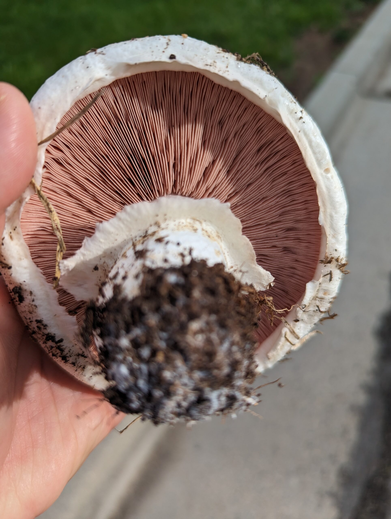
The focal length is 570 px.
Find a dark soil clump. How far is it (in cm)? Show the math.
Position in the image: (179, 344)
Endpoints: (103, 366), (257, 321)
Size in the image = sqrt((257 - 103)^2 + (366 - 321)^2) = 160 px
True size ≈ 4.2 cm
Depth = focal length * true size / size in the image = 570 * 4.2 / 160 = 15.0 cm
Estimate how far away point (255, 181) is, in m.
0.168
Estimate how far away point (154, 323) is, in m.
0.146
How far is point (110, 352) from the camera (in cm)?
15.3
